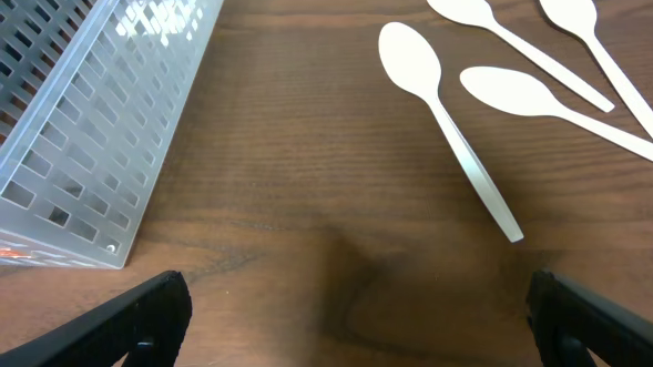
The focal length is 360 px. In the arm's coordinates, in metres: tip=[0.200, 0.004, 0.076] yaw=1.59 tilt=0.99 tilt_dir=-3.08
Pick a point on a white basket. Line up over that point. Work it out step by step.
White basket: pixel (94, 90)
Spot straight below the gripper: (364, 340)
Error right in the image ≈ -0.125 m
Error up in the image ≈ 0.101 m
Image right, in the arm's axes = (cos(yaw), sin(yaw)) = (cos(1.59), sin(1.59)) = (-0.019, 1.000)
Image up, in the arm's axes = (-sin(yaw), cos(yaw)) = (-1.000, -0.019)
Move = error right · image right + error up · image up = -0.125 · (-0.019, 1.000) + 0.101 · (-1.000, -0.019) = (-0.099, -0.127) m
Goal = tip + move = (0.200, 0.004) + (-0.099, -0.127) = (0.101, -0.123) m
Distance to move = √((-0.099)² + (-0.127)²) = 0.161 m
Lined up before the move (within 0.02 m)? 0.161 ≥ 0.02, so no
